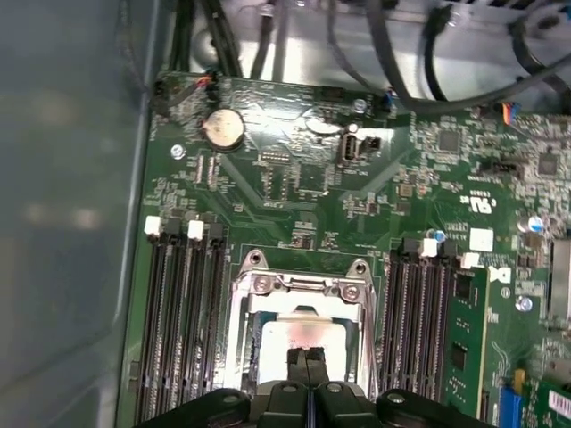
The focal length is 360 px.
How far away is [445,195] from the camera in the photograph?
19.4 centimetres

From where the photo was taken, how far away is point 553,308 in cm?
19.2

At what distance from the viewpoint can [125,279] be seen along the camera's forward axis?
0.589 ft

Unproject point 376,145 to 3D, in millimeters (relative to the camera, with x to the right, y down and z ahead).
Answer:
(48, -39, 187)

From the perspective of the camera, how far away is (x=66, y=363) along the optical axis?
0.134 m

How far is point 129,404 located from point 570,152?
277mm

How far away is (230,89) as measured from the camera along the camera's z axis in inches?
7.53

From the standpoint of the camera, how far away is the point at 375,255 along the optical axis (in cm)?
19.1

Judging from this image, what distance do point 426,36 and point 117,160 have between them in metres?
0.186

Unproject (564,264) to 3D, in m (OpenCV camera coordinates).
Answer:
(0.150, 0.024, 0.187)

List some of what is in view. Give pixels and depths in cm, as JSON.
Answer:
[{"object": "socket", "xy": [299, 285], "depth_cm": 18.4}, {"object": "cpu", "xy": [299, 333], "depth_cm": 17.8}]

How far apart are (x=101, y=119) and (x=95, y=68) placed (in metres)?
0.020

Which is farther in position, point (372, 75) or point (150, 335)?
point (372, 75)

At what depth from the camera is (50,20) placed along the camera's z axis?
0.107 metres

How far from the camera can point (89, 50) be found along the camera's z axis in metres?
0.129

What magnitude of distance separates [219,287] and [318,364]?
0.066 m

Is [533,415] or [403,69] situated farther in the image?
[403,69]
